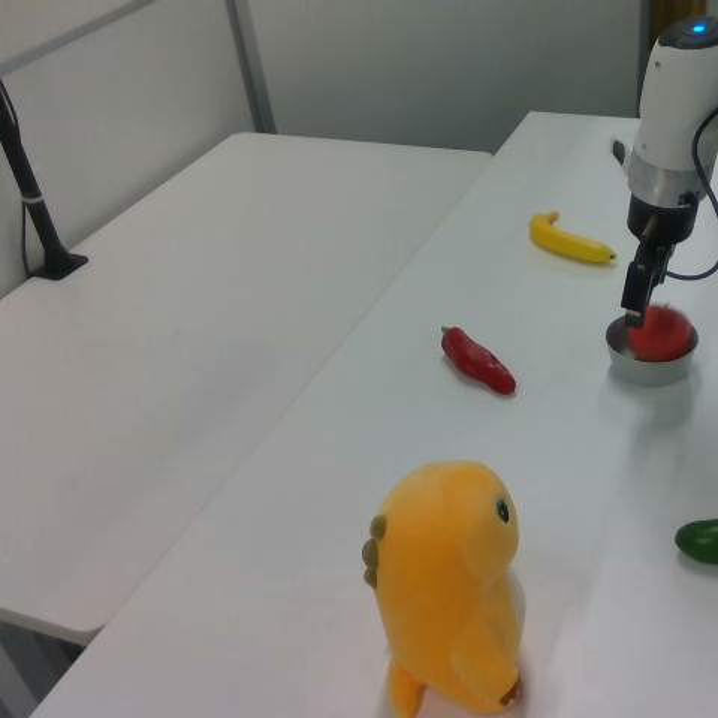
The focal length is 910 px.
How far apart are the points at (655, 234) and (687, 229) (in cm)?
3.6
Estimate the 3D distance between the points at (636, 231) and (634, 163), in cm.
8.2
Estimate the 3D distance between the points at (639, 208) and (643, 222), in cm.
1.6
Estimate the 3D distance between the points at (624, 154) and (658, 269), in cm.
13.7
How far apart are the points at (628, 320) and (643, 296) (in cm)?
6.0
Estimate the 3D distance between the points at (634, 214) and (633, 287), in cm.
8.1
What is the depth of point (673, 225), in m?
0.99
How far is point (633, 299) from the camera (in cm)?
103.8
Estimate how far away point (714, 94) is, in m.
0.88
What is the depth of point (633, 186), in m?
0.98
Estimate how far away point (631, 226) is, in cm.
102.1
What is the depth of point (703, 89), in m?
0.87
